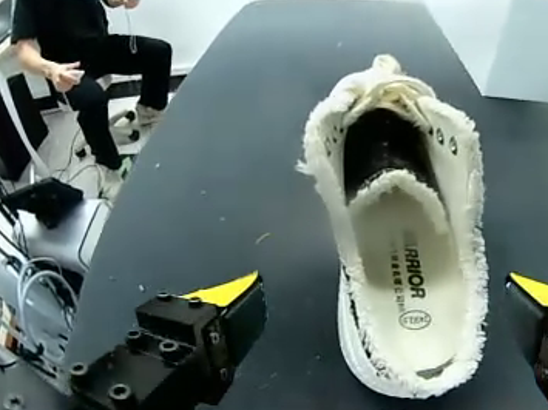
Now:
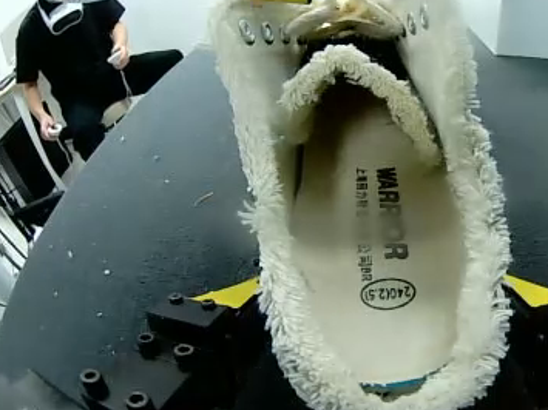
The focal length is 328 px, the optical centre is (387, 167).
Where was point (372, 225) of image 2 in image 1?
[402, 275]
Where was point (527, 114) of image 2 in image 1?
[505, 164]
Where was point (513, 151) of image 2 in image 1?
[493, 200]
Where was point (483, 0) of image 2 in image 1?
[478, 41]
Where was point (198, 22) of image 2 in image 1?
out of view
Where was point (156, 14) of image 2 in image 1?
out of view
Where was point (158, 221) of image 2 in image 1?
[222, 255]
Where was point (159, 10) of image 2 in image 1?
out of view
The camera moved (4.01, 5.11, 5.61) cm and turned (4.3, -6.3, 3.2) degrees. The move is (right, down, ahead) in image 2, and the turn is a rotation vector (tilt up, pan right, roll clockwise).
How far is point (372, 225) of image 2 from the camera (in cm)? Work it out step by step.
Same point in image 1: (402, 275)
Lens distortion: small
With the camera's turn undone = (402, 275) rotated by (-4.3, 6.3, -3.2) degrees = (446, 302)
Shift in y = 302 − 225 = 77 px
Pixels from centre = 302 − 167 = 135 px
Depth = (focal length × move down − pixels from centre × move ahead) ÷ shift = (328 × 5.11 − 135 × 5.61) ÷ 77 = (1676.08 − 757.35) ÷ 77 = 918.73 ÷ 77 = 11.9 cm
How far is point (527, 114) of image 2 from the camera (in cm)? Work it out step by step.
Same point in image 1: (505, 164)
Lens distortion: too large to triangulate
Depth ≈ 22.5 cm
